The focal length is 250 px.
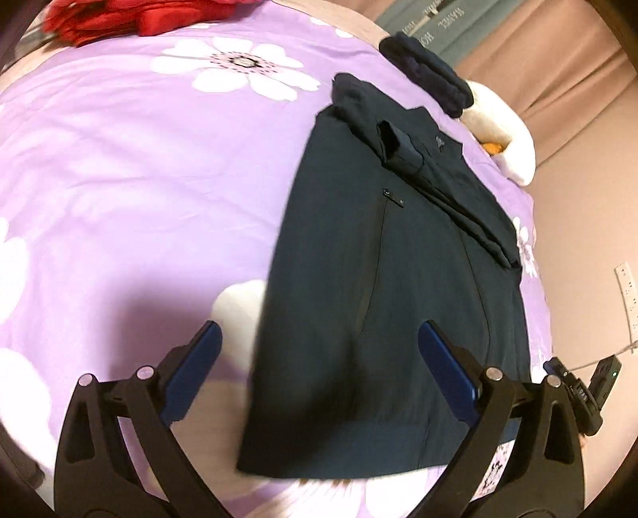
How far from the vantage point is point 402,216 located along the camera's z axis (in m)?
0.26

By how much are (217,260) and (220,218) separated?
33mm

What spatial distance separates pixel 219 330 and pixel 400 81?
27.34 inches

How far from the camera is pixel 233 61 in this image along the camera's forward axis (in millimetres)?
271

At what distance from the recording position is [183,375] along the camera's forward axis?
71 millimetres

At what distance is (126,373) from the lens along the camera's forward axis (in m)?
0.09

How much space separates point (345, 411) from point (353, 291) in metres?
0.09

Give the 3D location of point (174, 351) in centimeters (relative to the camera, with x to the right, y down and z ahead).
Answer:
(-5.7, 3.8, 7.9)

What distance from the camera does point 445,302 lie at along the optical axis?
0.23 meters

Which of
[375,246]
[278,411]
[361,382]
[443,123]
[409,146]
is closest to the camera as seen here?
[278,411]

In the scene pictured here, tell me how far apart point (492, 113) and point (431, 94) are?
11.31 inches

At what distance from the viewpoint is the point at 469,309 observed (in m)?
0.24

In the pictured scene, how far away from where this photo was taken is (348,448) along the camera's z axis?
12.3 cm

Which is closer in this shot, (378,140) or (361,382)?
(361,382)

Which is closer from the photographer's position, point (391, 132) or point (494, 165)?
point (391, 132)

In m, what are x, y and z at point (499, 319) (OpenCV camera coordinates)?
(0.258, 0.095, 0.274)

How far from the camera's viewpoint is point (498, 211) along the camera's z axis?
0.47 m

